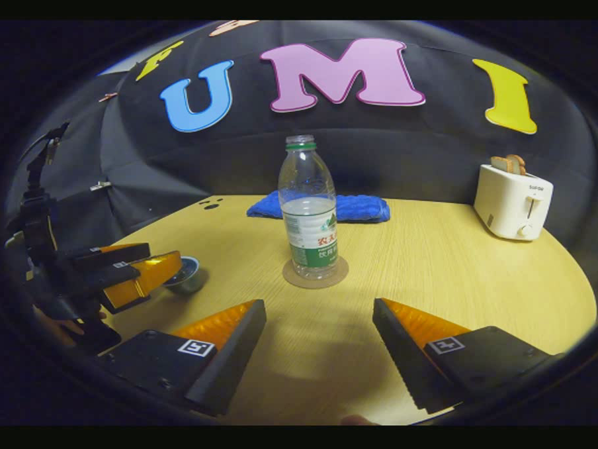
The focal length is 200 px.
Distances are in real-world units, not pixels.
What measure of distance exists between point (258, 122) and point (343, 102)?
9.24 inches

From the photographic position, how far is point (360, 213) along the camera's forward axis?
1.284 ft

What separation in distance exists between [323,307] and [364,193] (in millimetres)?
413

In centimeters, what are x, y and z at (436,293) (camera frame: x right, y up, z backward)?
(17.6, -9.8, -19.7)

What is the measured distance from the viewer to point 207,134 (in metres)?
0.533

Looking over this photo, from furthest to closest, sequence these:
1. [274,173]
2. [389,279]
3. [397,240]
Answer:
1. [274,173]
2. [397,240]
3. [389,279]

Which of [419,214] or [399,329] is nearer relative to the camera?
[399,329]

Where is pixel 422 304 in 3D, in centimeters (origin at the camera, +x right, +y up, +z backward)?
(14.7, -10.8, -18.6)

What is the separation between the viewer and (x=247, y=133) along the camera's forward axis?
50.6cm

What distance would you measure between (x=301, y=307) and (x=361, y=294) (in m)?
0.076

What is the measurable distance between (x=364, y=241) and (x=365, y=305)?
0.156m

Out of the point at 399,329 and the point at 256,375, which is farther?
the point at 256,375

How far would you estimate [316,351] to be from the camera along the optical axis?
0.519 ft

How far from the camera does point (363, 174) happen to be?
0.498 m

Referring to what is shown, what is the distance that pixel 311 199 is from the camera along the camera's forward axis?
0.210m

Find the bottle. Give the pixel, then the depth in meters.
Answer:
(308,212), 0.215 meters

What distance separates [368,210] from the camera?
38.8 centimetres

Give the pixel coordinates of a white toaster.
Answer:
[512, 200]

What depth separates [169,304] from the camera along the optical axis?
22.9 cm
